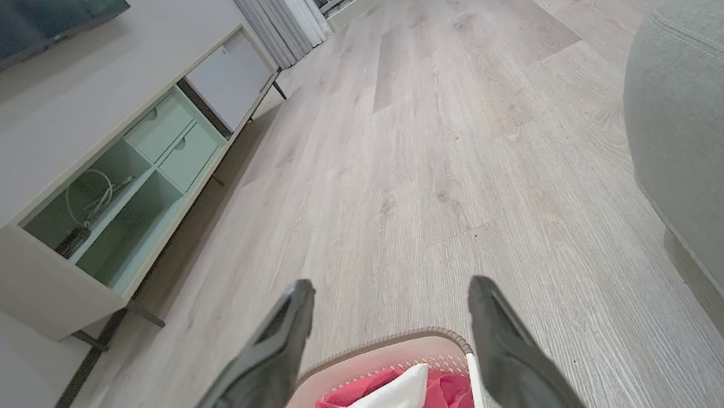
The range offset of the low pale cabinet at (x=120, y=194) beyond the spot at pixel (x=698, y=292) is 0.98 m.
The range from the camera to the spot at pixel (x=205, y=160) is 1.84 m.
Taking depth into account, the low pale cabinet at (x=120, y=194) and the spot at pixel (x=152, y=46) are 1.33 m apart.
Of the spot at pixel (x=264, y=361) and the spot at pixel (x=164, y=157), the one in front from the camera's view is the spot at pixel (x=264, y=361).
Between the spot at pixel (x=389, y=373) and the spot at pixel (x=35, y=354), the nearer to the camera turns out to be the spot at pixel (x=389, y=373).
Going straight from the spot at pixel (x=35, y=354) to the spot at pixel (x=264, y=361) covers 1.73 m.
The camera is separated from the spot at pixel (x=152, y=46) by 2.40 m.
